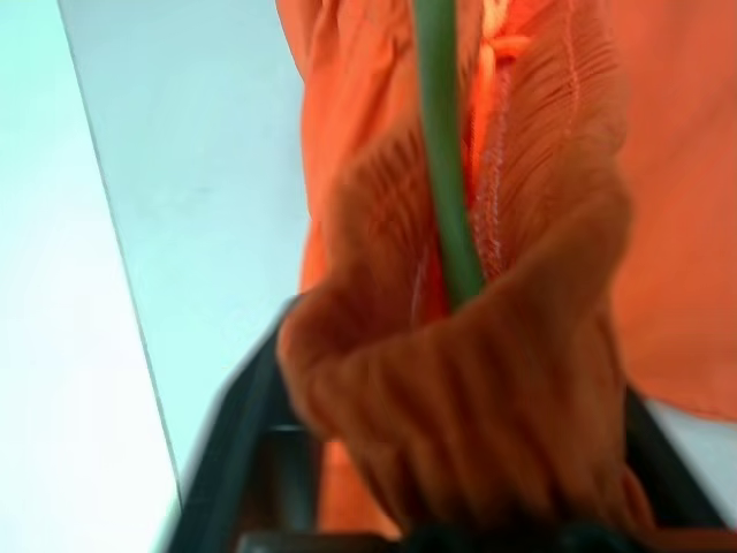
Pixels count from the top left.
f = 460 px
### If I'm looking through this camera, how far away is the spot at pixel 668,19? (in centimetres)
The camera is 19.0 centimeters from the spot at pixel 668,19.

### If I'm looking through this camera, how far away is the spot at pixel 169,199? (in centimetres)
The camera is 29.4 centimeters from the spot at pixel 169,199.

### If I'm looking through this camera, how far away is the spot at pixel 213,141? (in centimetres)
The camera is 29.2 centimeters from the spot at pixel 213,141.

